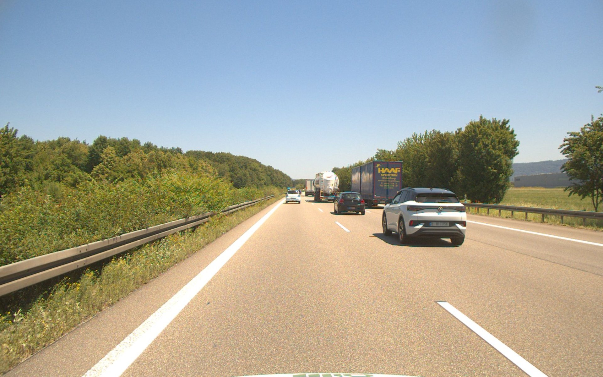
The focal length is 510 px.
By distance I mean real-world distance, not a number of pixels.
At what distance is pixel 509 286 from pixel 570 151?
31.4 metres

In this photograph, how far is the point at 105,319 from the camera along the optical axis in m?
5.93

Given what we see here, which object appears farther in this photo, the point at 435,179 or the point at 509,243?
the point at 435,179

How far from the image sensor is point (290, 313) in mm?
6303

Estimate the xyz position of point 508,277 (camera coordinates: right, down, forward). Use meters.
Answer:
(3.69, 1.59, 9.24)

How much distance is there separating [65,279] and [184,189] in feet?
26.4

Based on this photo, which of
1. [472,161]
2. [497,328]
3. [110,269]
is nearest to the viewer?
[497,328]

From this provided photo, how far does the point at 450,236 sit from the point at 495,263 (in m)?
2.48

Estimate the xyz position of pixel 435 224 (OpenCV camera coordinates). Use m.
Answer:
(3.33, 0.95, 13.14)

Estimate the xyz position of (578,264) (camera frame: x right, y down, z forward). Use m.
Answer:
(5.83, 1.63, 10.86)

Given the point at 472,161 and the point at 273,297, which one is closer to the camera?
the point at 273,297

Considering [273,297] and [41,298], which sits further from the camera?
[273,297]

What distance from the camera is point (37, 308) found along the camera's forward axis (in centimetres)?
582

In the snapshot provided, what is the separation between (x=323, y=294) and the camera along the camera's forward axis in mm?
7437

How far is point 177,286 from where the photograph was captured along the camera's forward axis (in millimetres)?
8028

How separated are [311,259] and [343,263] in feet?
3.00

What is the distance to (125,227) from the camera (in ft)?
29.2

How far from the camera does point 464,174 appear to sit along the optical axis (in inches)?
2088

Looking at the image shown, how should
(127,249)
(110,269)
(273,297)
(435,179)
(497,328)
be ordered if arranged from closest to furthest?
(497,328) → (273,297) → (110,269) → (127,249) → (435,179)

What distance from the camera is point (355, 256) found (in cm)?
1184

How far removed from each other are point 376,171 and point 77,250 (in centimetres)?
3695

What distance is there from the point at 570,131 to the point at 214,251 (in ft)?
101

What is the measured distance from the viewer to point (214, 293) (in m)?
7.52
